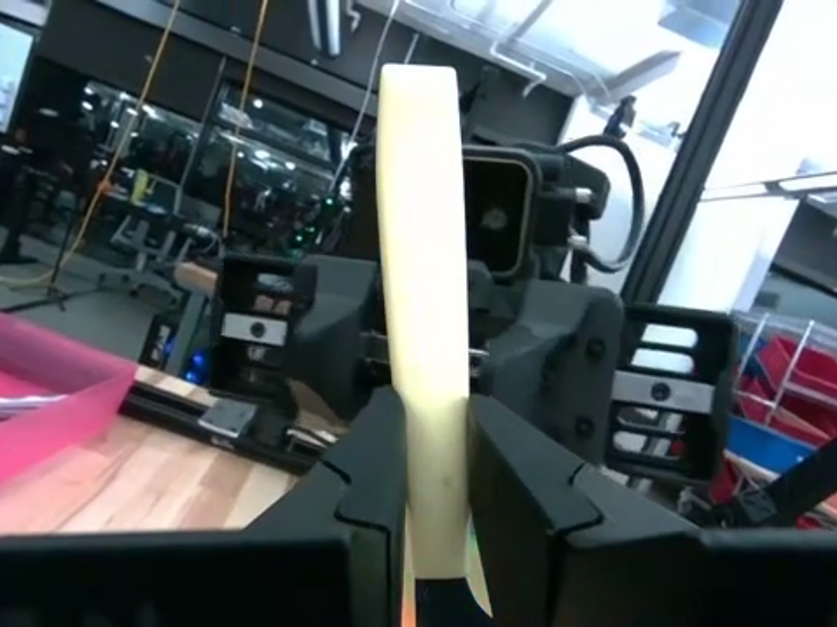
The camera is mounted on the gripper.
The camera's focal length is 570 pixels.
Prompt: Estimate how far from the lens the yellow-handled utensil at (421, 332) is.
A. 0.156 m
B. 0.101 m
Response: B

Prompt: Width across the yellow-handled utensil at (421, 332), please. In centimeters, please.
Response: 1.5 cm.

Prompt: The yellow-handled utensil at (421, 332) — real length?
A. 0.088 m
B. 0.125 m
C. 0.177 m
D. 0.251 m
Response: A

